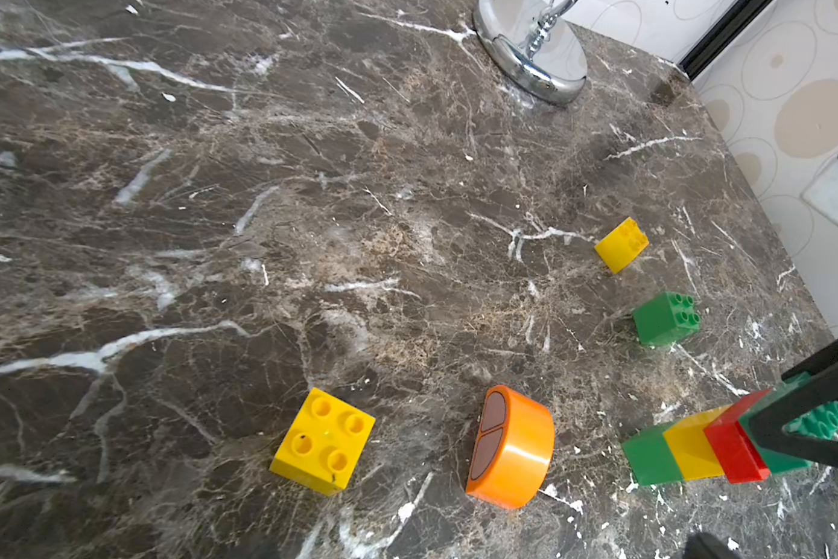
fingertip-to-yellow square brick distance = 10 centimetres.
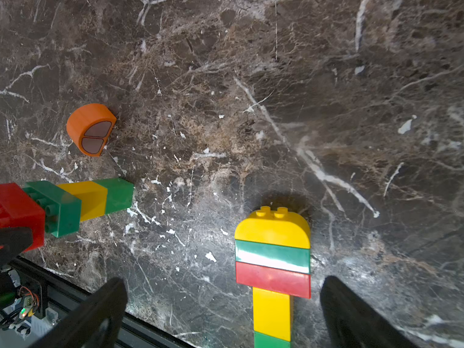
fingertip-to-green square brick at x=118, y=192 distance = 21 centimetres.
